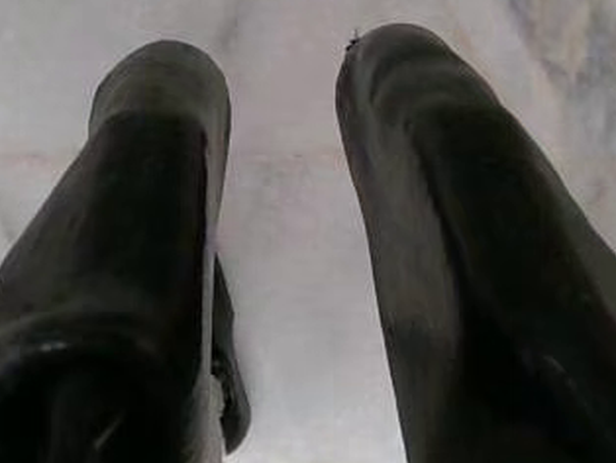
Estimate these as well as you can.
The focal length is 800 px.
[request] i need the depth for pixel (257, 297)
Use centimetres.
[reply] approximately 62.2 centimetres
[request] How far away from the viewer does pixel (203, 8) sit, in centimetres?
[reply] approximately 59.1 centimetres
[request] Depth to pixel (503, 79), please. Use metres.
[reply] approximately 0.619 metres
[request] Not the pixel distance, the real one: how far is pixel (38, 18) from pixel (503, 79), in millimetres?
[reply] approximately 369 millimetres
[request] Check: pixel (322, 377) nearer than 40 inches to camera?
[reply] yes
